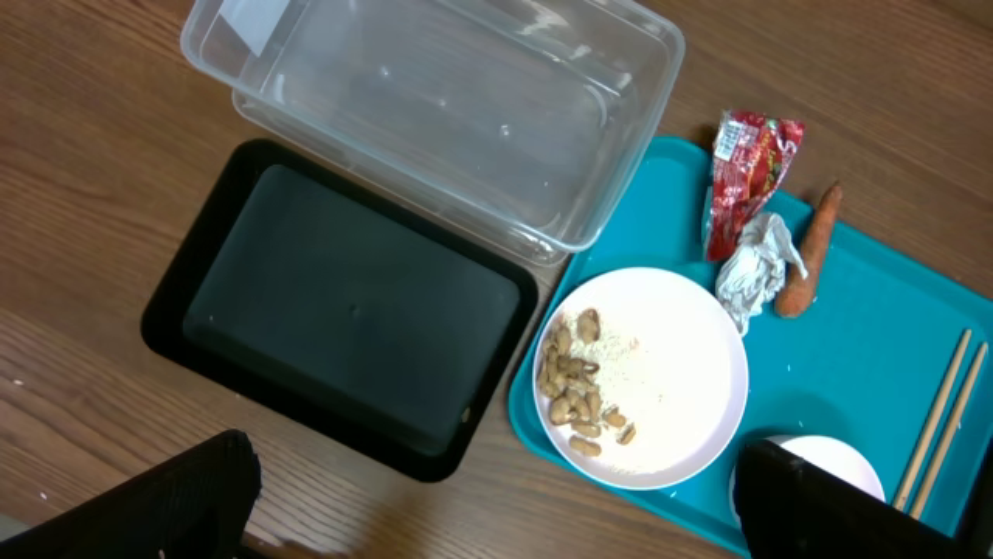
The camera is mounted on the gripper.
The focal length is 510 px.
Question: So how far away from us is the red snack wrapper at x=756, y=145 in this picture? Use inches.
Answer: 16.8 in

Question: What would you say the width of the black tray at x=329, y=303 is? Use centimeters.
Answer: 19.9 cm

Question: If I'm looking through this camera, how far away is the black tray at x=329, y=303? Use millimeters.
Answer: 429 mm

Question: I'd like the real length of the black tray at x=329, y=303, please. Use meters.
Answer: 0.283 m

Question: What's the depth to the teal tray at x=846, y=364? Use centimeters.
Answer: 46.0 cm

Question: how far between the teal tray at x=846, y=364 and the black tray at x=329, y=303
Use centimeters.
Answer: 46.9 cm

